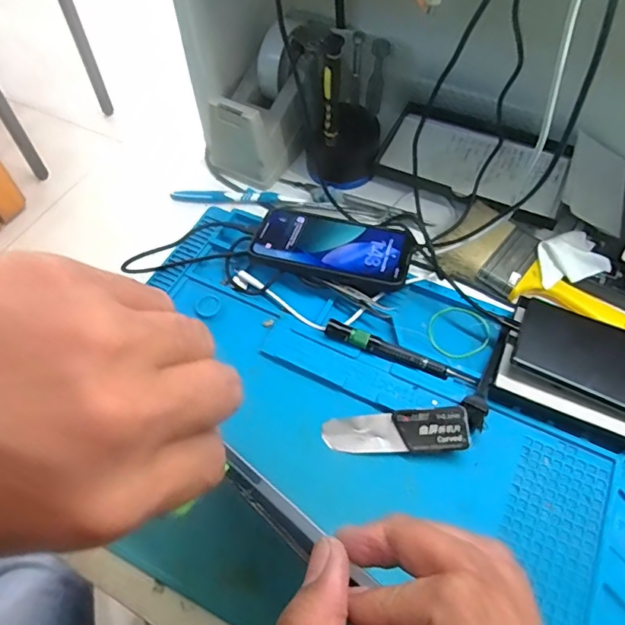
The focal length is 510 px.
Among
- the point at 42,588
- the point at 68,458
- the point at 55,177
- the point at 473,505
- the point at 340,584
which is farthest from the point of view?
the point at 55,177

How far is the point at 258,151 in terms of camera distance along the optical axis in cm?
52.4

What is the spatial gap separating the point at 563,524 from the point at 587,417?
8.5 centimetres

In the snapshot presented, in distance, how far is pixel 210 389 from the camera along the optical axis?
0.538ft

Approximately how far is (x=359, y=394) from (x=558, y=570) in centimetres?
18.6

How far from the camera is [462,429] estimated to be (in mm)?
392

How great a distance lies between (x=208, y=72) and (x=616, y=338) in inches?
17.97

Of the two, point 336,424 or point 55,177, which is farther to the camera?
point 55,177

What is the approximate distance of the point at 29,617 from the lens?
0.598 meters

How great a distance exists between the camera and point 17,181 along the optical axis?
158.4 cm

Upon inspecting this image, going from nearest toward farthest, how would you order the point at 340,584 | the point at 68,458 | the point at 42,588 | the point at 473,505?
the point at 68,458 < the point at 340,584 < the point at 473,505 < the point at 42,588

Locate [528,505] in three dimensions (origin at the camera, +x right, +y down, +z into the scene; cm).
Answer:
(16.0, 14.3, 38.0)

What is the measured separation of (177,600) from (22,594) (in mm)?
406

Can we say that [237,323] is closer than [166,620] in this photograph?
No

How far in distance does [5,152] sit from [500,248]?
5.379 ft

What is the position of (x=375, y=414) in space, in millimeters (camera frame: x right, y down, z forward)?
(51, 81, 410)

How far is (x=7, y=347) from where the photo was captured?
0.127 meters

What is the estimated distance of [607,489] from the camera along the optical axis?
383mm

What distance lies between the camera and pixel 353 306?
0.464 meters

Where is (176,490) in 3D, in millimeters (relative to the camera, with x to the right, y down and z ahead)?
(-41, 53, 153)

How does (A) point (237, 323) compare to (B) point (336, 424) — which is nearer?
(B) point (336, 424)

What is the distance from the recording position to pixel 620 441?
0.397 metres

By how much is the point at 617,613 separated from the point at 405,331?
0.246 meters
